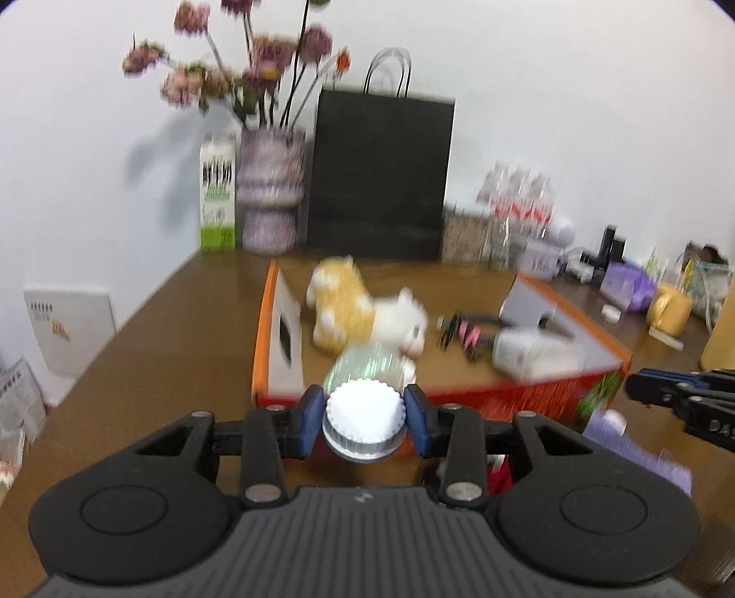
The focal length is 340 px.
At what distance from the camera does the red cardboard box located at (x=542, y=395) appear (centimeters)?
23 centimeters

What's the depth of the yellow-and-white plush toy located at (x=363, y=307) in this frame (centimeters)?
34 centimeters

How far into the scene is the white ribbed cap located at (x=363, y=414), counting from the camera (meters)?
0.13 meters

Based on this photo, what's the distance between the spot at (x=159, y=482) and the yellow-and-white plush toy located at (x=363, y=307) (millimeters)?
289 millimeters

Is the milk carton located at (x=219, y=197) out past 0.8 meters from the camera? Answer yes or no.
no

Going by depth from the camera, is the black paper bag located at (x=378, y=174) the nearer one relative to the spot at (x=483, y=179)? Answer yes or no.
yes

